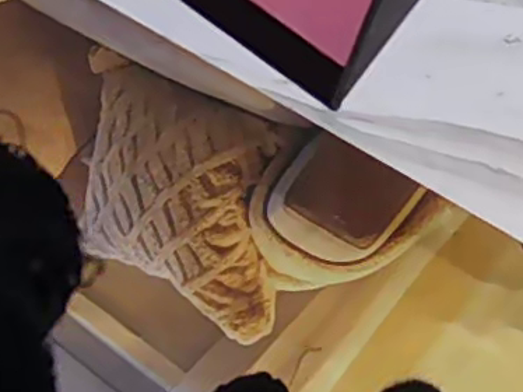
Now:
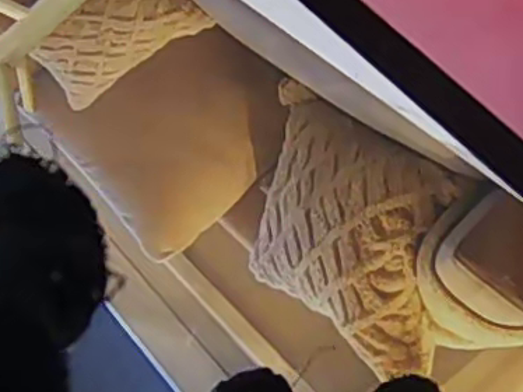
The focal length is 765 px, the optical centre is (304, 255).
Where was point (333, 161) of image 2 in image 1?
[154, 125]
